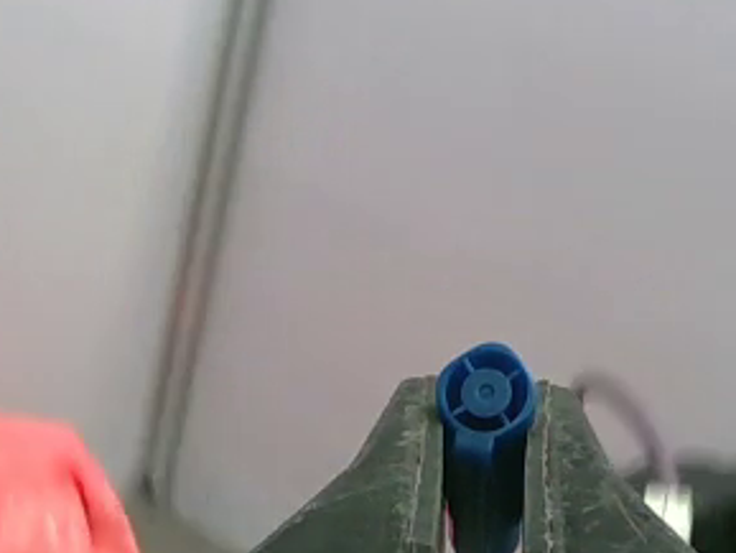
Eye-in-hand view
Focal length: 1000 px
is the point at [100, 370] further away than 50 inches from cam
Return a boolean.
False
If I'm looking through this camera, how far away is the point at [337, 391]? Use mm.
Roughly 888 millimetres
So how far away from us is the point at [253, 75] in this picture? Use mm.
Roughly 886 millimetres
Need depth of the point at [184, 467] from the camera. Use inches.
Roughly 39.0 inches
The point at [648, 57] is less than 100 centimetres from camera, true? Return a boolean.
True
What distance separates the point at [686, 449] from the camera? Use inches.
Roughly 29.0 inches
